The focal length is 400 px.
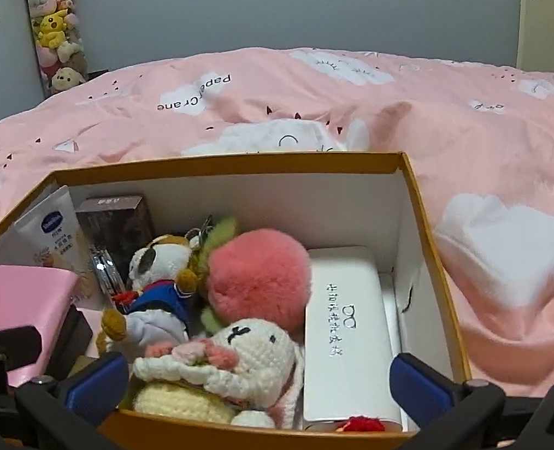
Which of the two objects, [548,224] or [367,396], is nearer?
[367,396]

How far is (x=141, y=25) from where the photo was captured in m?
1.951

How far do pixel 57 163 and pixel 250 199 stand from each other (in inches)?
15.43

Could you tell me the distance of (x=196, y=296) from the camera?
0.921ft

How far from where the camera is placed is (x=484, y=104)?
751 mm

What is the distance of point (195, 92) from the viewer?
0.806 m

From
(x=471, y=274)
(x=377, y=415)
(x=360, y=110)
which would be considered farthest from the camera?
(x=360, y=110)

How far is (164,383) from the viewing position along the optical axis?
18.6cm

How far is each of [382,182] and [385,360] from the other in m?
0.129

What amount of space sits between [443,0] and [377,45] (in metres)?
0.443

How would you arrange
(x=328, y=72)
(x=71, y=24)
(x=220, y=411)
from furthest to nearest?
(x=71, y=24) > (x=328, y=72) > (x=220, y=411)

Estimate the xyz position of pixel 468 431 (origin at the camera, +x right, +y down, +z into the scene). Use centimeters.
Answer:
(3.7, 3.9, 6.5)

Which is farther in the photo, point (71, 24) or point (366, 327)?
point (71, 24)

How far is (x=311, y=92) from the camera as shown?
75.0cm

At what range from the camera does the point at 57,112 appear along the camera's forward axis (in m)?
0.830

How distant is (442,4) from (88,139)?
189.8 centimetres

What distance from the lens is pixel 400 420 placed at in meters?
0.204

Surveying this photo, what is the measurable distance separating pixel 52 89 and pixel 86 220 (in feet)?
6.917

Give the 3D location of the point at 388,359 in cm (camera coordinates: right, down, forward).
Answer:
(7.2, 8.4, 24.4)

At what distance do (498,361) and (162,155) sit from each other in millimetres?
441

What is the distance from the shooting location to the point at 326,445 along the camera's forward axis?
0.113 m

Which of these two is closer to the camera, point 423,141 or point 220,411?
point 220,411

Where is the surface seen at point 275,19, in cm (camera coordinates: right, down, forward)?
(0.1, -105.7, 191.1)
